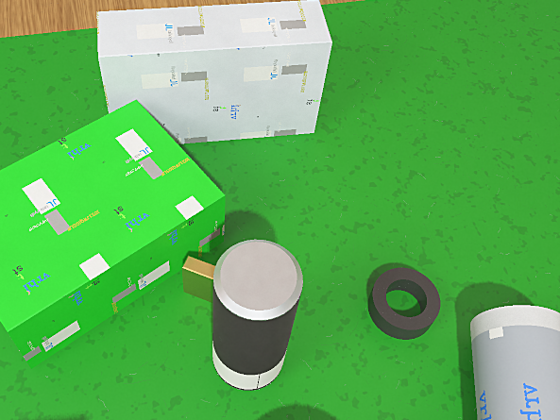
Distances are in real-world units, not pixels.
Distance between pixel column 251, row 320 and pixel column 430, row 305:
19.1 cm
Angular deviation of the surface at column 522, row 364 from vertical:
67 deg
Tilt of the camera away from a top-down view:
33 deg
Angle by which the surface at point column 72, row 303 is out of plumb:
0 deg
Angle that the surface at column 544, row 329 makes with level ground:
7 deg
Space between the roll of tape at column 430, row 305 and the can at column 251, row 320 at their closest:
7.6 cm
